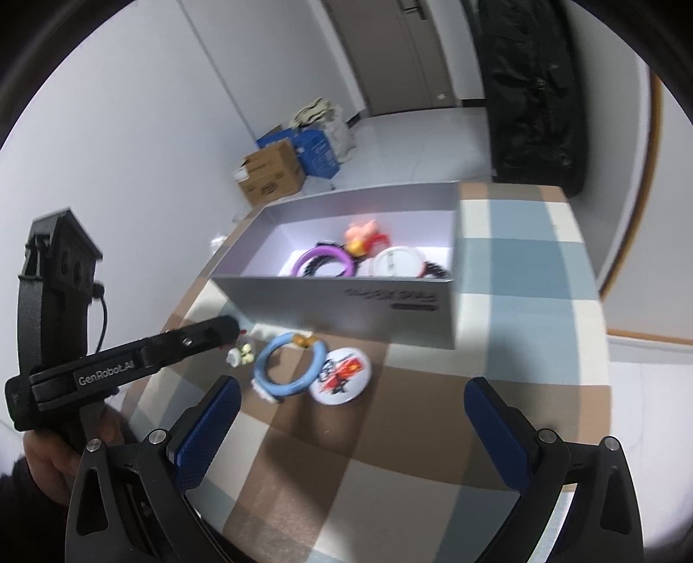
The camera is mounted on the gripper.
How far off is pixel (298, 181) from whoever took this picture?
About 43.0 in.
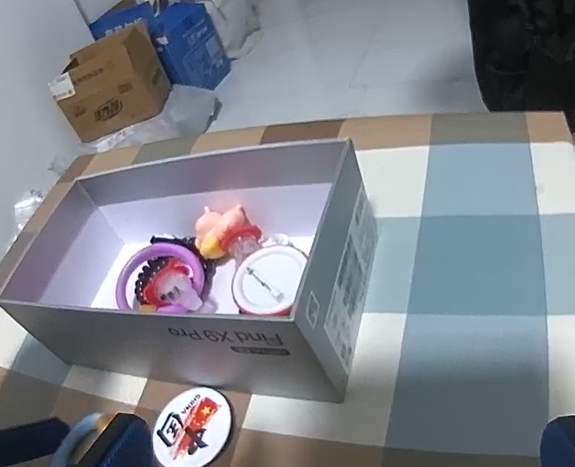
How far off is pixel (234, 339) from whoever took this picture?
About 6.3 in.
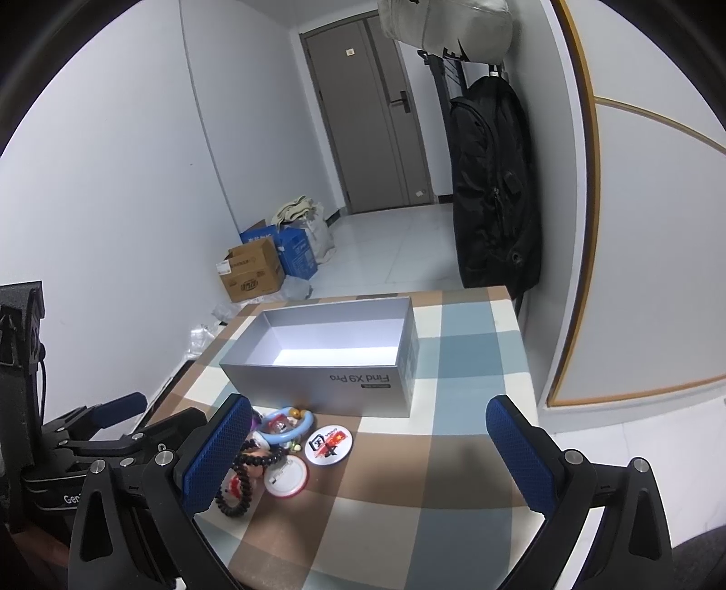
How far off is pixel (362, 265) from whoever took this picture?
About 61.4 in.
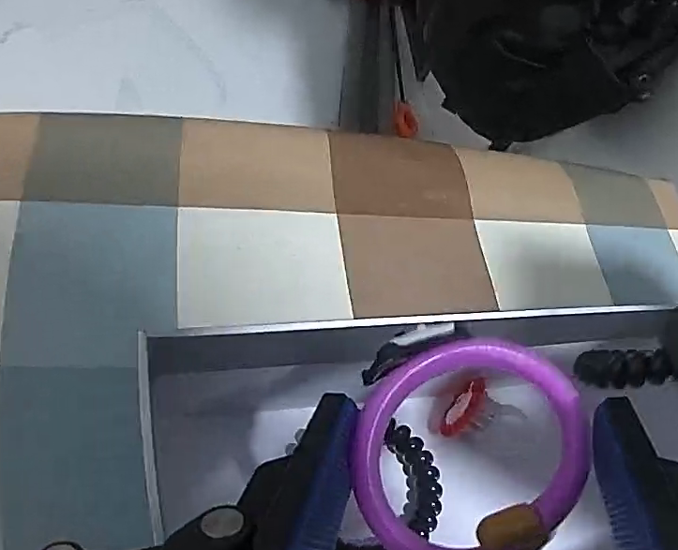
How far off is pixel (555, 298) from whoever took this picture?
About 9.4 in.
